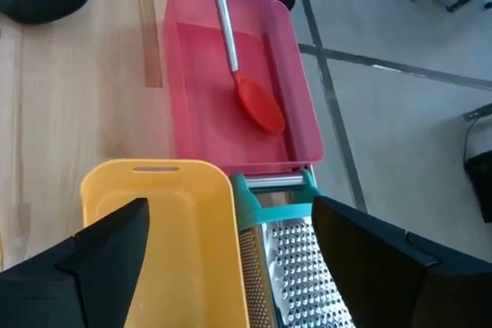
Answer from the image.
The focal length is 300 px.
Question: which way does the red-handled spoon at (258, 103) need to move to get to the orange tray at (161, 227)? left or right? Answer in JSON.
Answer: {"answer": "left"}

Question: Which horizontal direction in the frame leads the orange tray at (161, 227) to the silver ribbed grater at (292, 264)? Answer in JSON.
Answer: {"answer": "right"}

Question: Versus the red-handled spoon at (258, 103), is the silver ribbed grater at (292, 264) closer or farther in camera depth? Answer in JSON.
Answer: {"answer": "closer"}

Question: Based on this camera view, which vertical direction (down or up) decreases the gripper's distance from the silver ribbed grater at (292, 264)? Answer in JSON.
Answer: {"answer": "down"}

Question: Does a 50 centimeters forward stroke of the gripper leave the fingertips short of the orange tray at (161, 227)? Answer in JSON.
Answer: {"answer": false}

